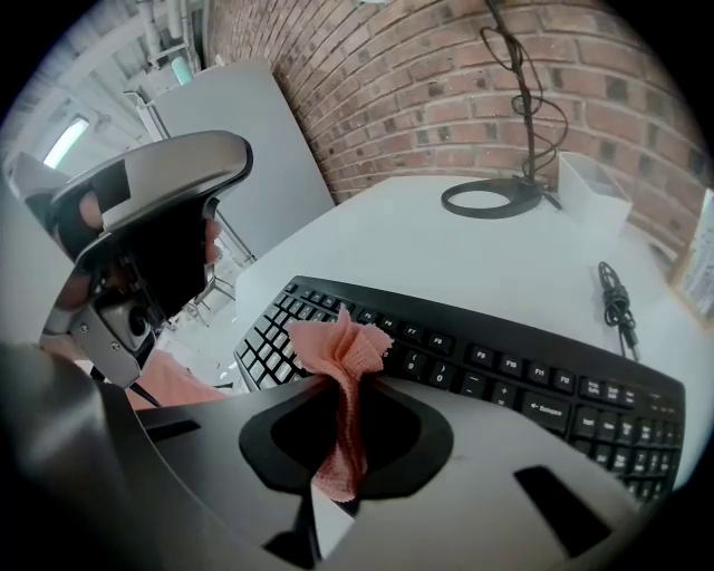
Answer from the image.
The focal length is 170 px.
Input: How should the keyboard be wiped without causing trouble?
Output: Wipe it with light pressure so the keys aren't pressed hard or pulled loose.
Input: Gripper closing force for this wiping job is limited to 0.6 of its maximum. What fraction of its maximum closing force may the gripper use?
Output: 0.6 of the maximum
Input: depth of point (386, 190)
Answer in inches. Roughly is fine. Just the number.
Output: 17
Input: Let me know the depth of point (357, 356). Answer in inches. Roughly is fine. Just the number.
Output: 4
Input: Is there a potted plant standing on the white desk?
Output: No, there is no potted plant on the desk.
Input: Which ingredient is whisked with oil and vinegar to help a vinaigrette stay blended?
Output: Mustard
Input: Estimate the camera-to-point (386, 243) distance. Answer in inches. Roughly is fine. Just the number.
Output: 10
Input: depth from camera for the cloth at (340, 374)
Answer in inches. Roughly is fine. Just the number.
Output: 4
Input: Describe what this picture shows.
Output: A gripper holds a pink cloth over a black keyboard on a white desk, with a brick wall behind it.
